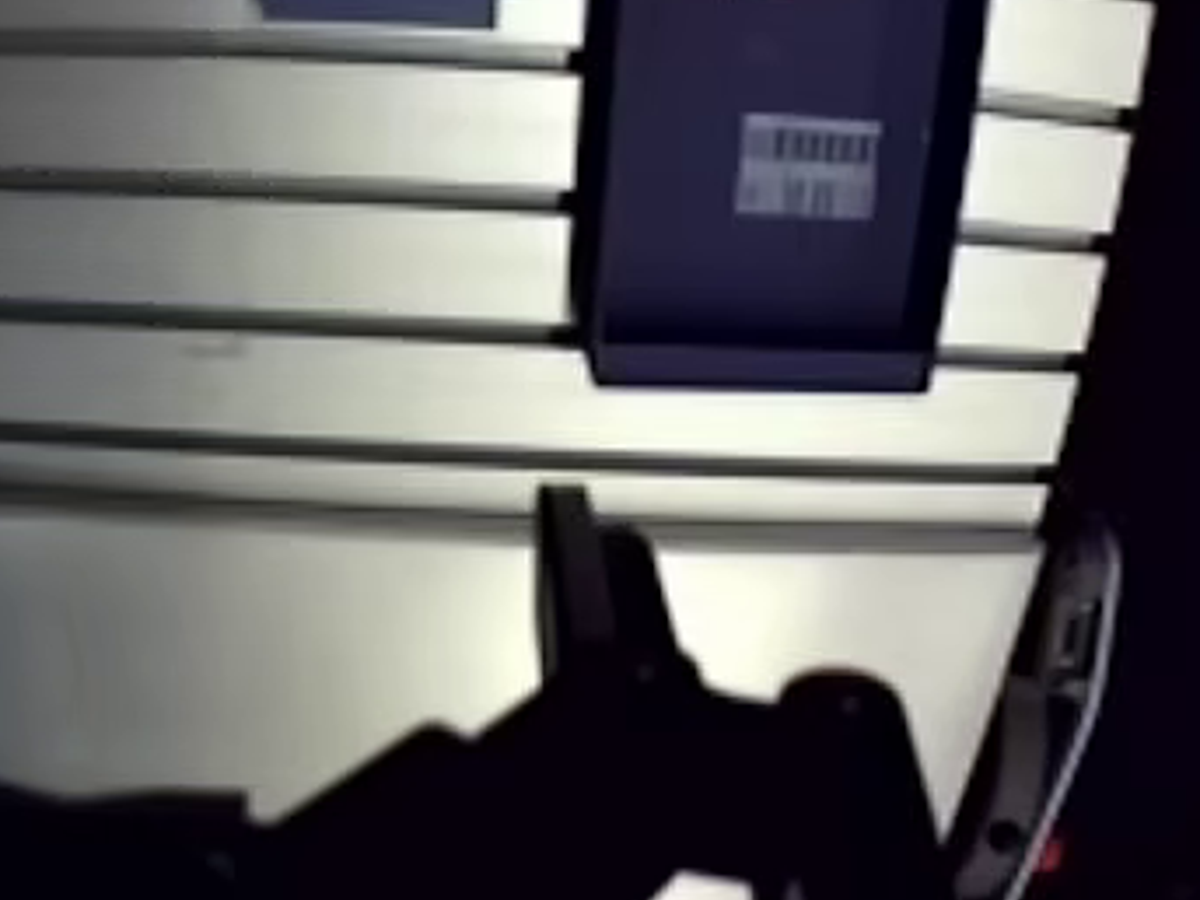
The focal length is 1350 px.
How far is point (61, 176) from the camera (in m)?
0.462
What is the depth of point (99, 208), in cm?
46.2
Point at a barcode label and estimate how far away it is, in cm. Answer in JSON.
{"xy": [806, 159], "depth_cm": 45.1}
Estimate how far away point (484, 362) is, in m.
0.488
